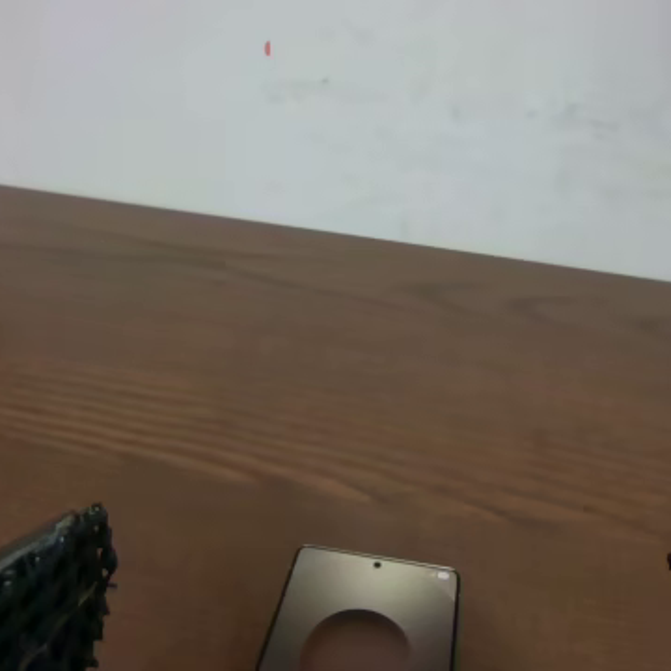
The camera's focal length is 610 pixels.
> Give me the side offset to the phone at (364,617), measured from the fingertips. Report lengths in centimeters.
Left by 1.9cm.
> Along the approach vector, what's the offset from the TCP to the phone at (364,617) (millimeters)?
Approx. 107mm.
